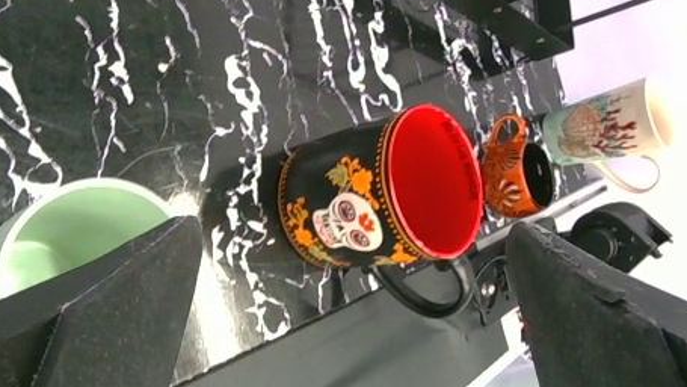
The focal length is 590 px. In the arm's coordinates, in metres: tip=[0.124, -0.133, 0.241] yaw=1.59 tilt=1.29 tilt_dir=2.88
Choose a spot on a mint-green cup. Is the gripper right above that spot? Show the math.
Mint-green cup: at (85, 219)
Spot straight below the gripper: (36, 280)
Error right in the picture ≈ -0.002 m
Error up in the picture ≈ 0.025 m
Picture right, in the arm's axes = (cos(yaw), sin(yaw)) = (cos(1.59), sin(1.59)) = (-0.019, 1.000)
Picture up, in the arm's axes = (-sin(yaw), cos(yaw)) = (-1.000, -0.019)
Move = error right · picture right + error up · picture up = -0.002 · (-0.019, 1.000) + 0.025 · (-1.000, -0.019) = (-0.025, -0.002) m
New position = tip + move = (0.124, -0.133) + (-0.025, -0.002) = (0.099, -0.135) m
Length of the move = √((-0.025)² + (-0.002)²) = 0.025 m
Lined up (within 0.02 m)? 0.025 ≥ 0.02, so no
